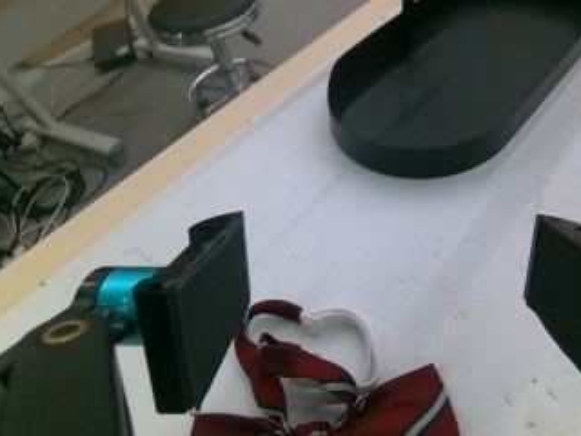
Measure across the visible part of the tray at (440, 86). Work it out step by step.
Physical span ≈ 17.8 cm
Opposite edges: (329, 89), (552, 89)
Apparent span = 552 − 329 = 223 px
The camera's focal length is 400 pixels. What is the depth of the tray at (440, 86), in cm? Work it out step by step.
Depth = focal length × physical span ÷ apparent span = 400 × 17.8 ÷ 223 = 31.9 cm
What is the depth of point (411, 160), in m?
0.271
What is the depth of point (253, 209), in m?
0.291
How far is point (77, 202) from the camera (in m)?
1.284
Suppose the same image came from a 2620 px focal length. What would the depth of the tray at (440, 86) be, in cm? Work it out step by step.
Depth = focal length × physical span ÷ apparent span = 2620 × 17.8 ÷ 223 = 209.1 cm
